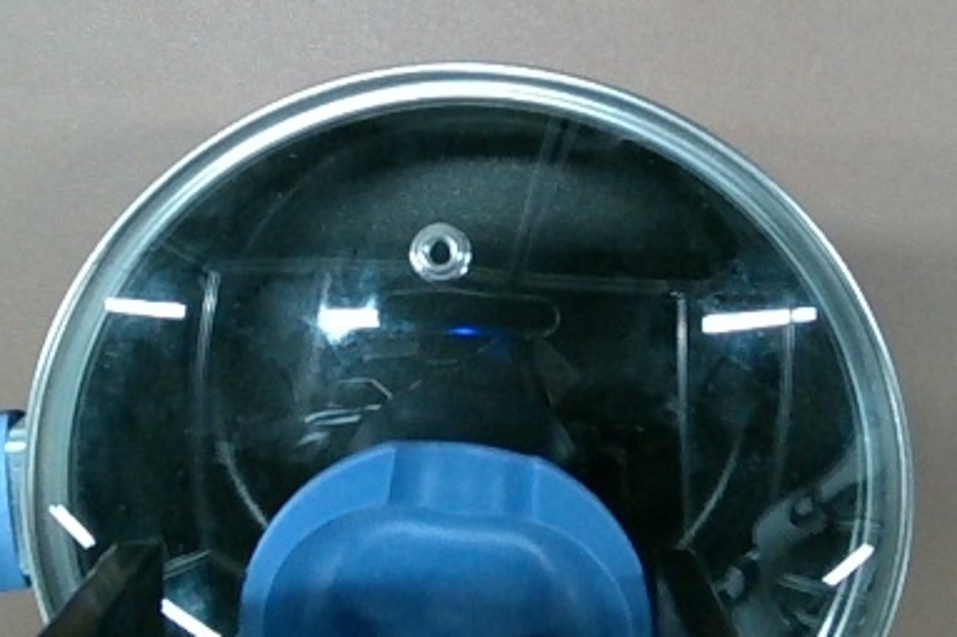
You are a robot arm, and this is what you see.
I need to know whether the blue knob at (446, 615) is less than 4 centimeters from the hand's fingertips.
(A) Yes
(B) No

(A) Yes

